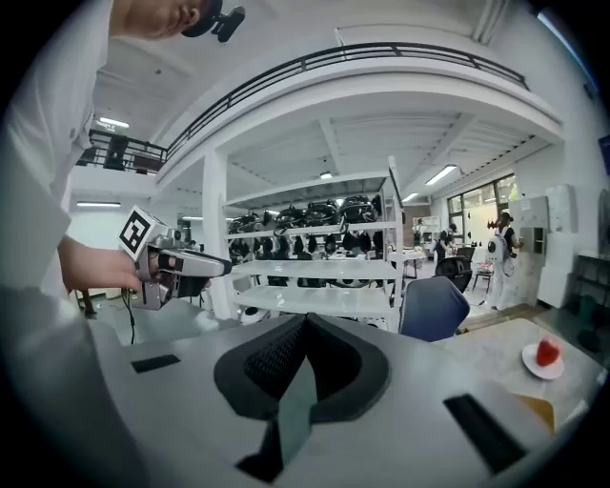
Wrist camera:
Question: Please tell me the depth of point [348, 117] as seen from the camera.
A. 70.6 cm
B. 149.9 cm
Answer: B. 149.9 cm

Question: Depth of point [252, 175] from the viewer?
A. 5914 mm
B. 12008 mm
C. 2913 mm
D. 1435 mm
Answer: C. 2913 mm

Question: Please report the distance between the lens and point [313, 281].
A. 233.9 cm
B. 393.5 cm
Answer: A. 233.9 cm

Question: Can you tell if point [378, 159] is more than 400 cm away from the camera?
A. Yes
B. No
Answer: B. No

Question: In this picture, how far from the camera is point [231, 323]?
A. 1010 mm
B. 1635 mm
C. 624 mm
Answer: B. 1635 mm

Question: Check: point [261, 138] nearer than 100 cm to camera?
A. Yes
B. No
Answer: B. No

